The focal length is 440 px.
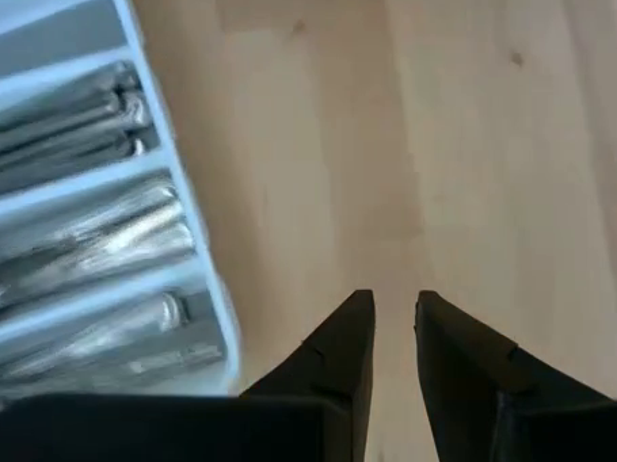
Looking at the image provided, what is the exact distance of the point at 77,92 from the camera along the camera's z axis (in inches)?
9.58

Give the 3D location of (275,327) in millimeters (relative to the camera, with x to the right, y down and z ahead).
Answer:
(-17, 53, 241)

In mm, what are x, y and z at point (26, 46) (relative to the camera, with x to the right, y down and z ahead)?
(-162, -106, 265)

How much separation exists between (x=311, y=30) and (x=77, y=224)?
0.163 metres

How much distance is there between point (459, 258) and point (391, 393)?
8.1 cm

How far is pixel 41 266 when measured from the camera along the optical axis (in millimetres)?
238

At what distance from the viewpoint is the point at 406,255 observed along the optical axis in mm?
234

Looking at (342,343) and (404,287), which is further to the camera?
(404,287)

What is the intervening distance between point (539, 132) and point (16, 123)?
0.284 metres

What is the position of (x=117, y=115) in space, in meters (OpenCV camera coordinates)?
(-0.104, -0.063, 0.249)

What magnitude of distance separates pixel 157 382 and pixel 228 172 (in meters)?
0.115

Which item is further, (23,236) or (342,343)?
(23,236)

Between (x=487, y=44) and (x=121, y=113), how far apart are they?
0.670 ft

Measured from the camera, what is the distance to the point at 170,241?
0.236m

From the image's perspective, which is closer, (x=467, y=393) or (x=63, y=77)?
(x=467, y=393)

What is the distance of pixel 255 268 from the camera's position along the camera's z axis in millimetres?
244

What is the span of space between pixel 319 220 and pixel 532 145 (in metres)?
0.122

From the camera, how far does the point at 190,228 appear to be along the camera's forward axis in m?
0.233

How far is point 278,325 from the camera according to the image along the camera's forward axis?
24.1 cm

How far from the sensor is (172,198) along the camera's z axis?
0.236 meters

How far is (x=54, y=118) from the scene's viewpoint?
0.815ft
